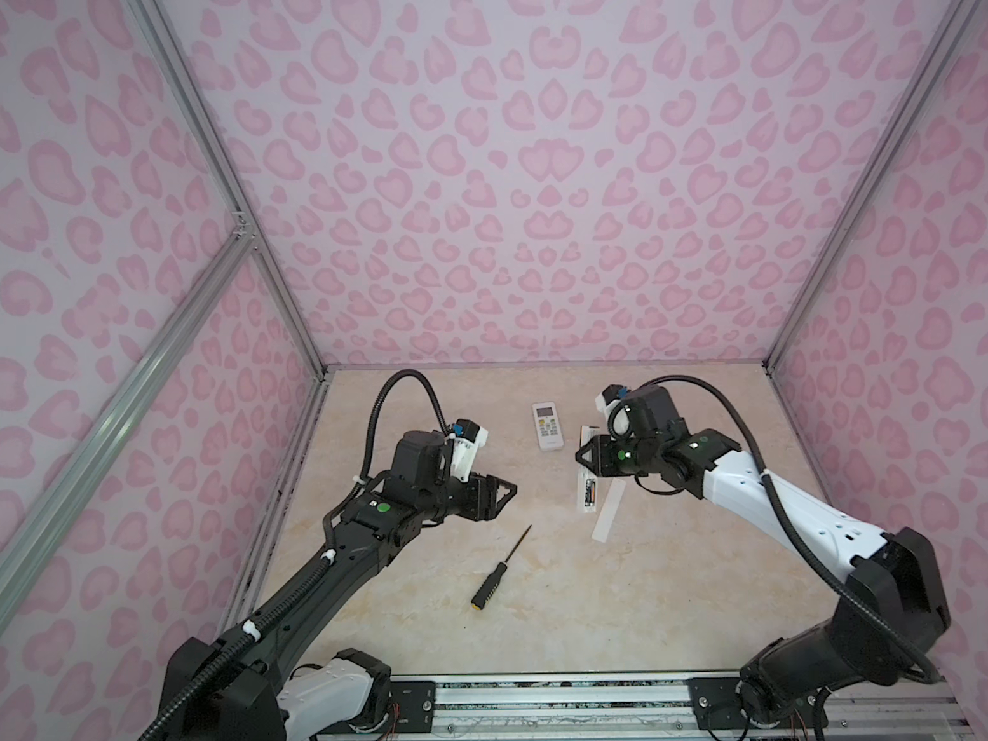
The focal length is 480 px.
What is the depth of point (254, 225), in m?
0.937
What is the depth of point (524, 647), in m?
0.809
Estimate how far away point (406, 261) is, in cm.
103.5
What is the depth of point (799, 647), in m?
0.567
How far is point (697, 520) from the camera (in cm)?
95.4
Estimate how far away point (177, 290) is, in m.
0.782
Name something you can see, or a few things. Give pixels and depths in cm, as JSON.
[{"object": "black handled screwdriver", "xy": [490, 586], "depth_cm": 85.3}, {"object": "white remote", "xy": [547, 421], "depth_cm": 110.0}, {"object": "aluminium diagonal frame bar", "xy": [194, 303], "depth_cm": 77.5}]
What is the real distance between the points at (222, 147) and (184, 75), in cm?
11.1
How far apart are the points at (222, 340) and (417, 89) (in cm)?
56.8
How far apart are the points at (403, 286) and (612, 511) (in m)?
0.673
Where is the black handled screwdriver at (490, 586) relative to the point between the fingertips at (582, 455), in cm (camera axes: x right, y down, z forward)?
-16.4, 23.6, 0.8
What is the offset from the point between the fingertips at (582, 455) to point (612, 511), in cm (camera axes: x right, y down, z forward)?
7.6, 12.5, 12.1
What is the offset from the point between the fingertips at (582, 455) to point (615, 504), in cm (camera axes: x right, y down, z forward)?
8.5, 11.3, 12.7
